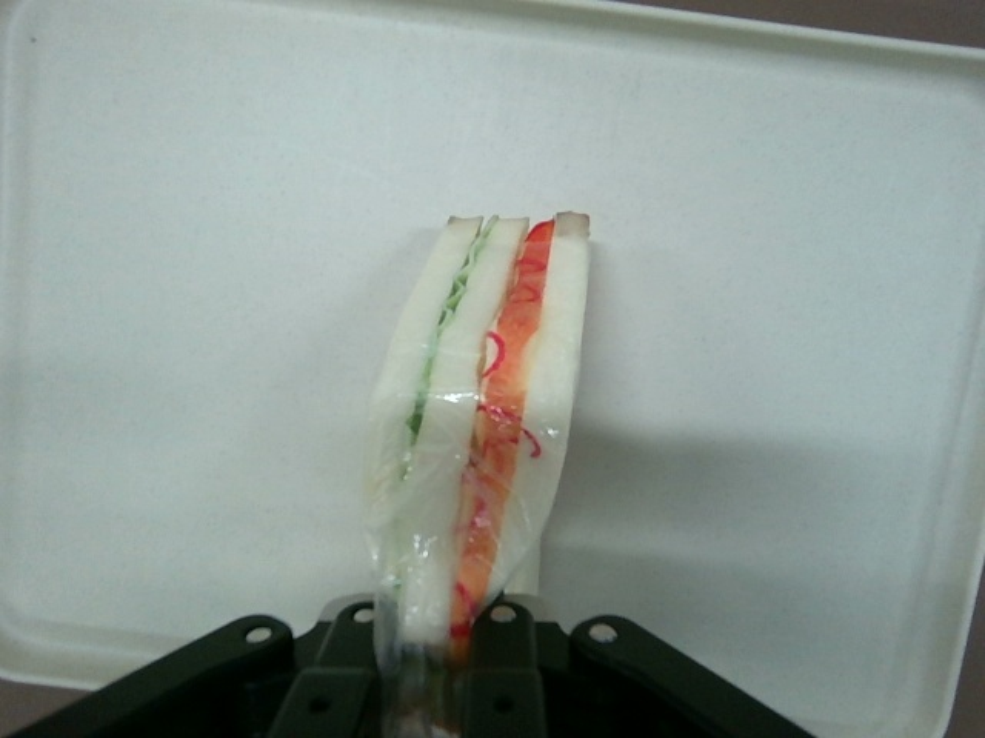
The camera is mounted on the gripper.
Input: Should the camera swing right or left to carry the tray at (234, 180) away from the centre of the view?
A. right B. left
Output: A.
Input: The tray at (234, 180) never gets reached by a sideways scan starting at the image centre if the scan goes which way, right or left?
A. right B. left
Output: A.
